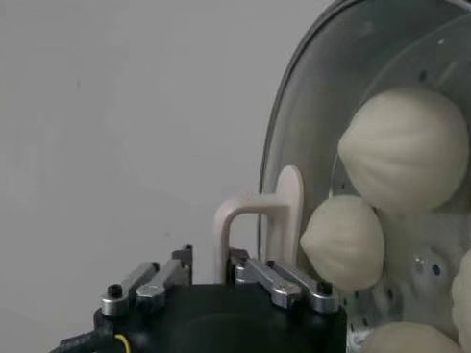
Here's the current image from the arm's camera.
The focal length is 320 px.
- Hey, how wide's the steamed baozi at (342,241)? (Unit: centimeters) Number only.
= 6.1
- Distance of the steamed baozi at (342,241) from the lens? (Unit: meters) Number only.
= 0.243
